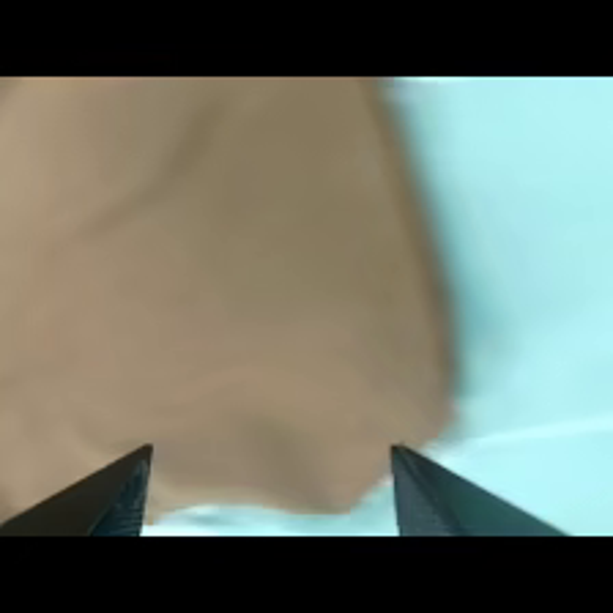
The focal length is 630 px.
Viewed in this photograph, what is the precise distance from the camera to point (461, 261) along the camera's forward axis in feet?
0.642

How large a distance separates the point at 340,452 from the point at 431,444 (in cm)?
4.0

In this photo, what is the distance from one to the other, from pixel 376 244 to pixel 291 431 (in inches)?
3.53

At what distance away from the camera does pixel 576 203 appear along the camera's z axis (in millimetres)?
172

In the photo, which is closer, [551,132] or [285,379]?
[551,132]

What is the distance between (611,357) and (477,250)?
0.159 ft

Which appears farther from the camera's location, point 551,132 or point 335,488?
point 335,488

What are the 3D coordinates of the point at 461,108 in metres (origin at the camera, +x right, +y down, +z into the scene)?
(0.056, -0.067, 0.182)

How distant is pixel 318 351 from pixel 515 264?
80 millimetres

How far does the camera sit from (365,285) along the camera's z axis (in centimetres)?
21.8

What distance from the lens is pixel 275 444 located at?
0.268m

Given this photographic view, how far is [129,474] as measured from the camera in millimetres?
169

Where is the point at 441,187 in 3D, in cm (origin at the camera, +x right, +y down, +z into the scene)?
(5.4, -4.7, 19.2)

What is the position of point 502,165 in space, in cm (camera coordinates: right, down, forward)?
(6.8, -5.0, 18.0)

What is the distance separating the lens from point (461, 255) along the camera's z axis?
195 millimetres

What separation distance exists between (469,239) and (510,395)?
0.051m

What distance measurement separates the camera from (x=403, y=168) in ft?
0.647

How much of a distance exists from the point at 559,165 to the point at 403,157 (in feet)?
0.149

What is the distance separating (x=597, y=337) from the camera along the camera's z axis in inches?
7.06

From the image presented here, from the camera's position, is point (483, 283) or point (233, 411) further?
point (233, 411)

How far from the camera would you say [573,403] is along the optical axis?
0.189 metres
